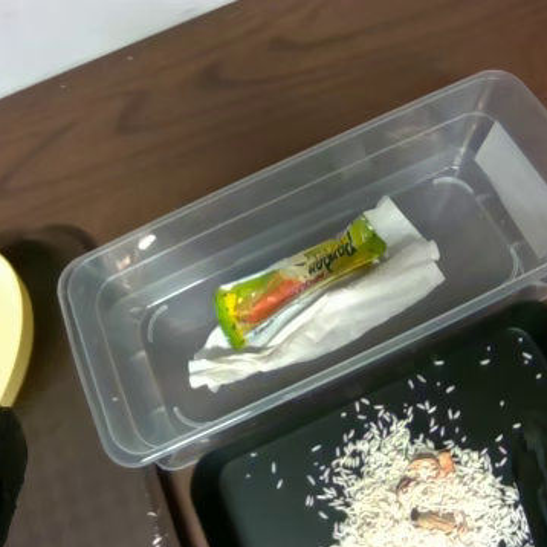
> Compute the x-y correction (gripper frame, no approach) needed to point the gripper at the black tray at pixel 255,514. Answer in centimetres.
0.6 cm left and 22.1 cm down
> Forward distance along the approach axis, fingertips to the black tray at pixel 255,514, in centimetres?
16.9 cm
